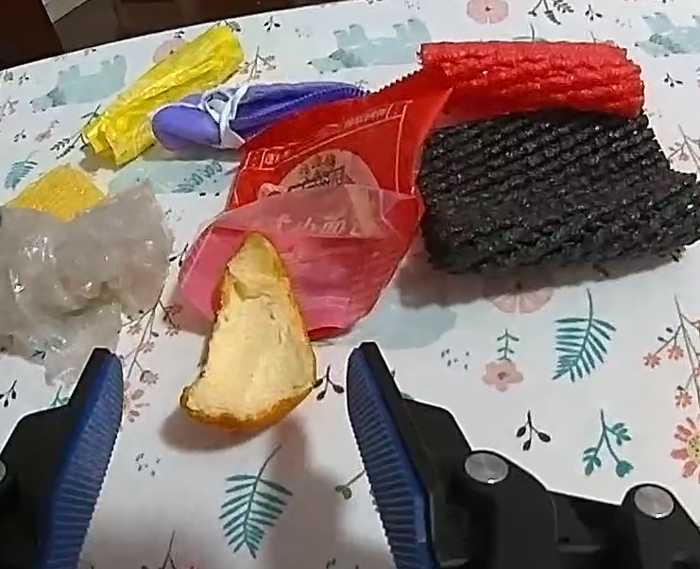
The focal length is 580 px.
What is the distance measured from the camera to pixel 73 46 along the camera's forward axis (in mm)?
1633

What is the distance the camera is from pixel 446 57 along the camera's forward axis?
0.663ft

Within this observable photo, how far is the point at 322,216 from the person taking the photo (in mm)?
174

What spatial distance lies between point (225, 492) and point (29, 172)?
0.713 feet

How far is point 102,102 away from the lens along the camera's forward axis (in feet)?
1.00

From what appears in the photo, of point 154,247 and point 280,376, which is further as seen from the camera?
point 154,247

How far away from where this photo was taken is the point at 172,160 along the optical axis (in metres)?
0.26

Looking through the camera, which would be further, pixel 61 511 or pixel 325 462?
pixel 325 462

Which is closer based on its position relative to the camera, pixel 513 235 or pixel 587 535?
pixel 587 535

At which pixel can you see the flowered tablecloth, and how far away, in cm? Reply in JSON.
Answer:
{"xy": [670, 425], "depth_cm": 14.5}

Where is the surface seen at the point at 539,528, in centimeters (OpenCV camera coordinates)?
(2.7, 3.4, 7.3)

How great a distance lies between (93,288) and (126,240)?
2.1 cm

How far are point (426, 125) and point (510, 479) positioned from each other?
122 millimetres

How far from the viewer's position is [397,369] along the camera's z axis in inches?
6.85

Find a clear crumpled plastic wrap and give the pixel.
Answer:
(65, 274)

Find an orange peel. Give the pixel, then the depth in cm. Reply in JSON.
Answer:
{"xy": [254, 350], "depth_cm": 17.2}

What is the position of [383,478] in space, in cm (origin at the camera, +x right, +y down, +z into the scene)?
(0.7, 3.4, 9.7)

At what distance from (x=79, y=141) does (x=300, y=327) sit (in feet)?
0.63

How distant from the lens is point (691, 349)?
0.518 ft

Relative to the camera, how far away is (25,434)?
0.277 feet
